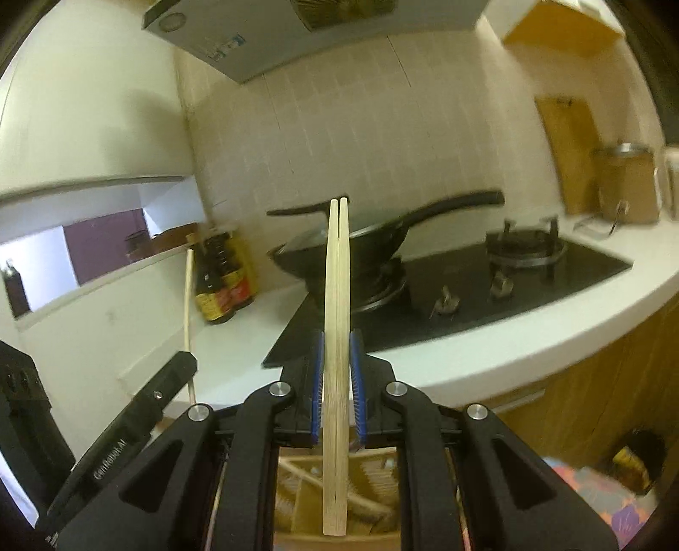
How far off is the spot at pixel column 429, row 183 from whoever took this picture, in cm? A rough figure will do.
About 74 cm
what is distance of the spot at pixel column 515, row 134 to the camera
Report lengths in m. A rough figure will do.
About 0.64 m
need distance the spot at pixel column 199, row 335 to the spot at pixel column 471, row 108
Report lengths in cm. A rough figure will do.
About 109 cm
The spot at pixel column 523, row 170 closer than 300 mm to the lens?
No
